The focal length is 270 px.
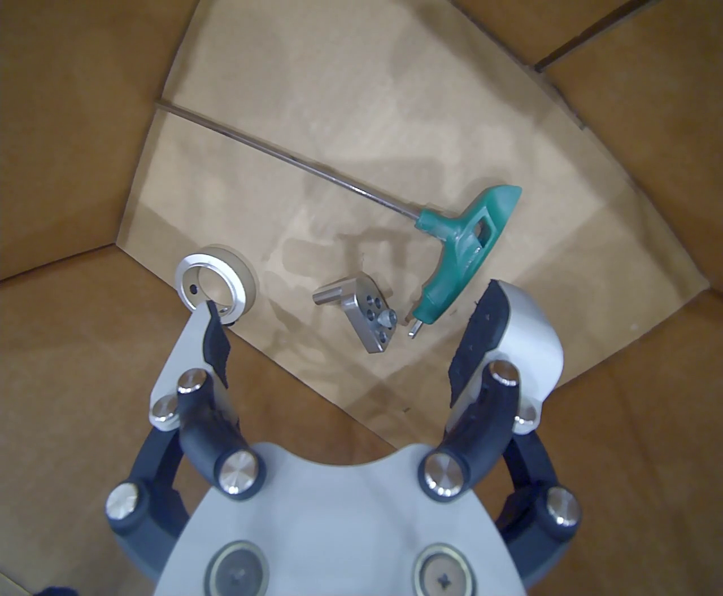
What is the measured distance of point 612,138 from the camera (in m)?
0.102

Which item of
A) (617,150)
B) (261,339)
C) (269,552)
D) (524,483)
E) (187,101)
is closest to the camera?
(269,552)

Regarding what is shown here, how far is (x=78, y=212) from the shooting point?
0.468 feet

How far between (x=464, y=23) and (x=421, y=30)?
18mm

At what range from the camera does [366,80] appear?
0.118m

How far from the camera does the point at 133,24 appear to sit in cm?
10.3

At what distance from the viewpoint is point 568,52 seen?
0.082 m

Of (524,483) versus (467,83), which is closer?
(524,483)

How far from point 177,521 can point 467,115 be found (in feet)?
0.572

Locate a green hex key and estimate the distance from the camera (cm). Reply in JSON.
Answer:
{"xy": [469, 248], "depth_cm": 12.6}

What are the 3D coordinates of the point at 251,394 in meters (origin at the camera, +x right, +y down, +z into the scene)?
(-0.065, 0.070, 0.170)

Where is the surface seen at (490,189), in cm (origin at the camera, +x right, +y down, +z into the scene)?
(6.3, -4.3, 11.8)

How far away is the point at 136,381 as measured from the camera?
136mm

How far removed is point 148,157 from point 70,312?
0.098 m

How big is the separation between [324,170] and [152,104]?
0.335ft

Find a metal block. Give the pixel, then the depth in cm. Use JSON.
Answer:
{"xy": [361, 311], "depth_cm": 14.6}

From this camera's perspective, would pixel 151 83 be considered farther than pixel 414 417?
No

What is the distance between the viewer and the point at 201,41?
0.122 m

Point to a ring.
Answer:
[217, 282]

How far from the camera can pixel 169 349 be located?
15.9cm
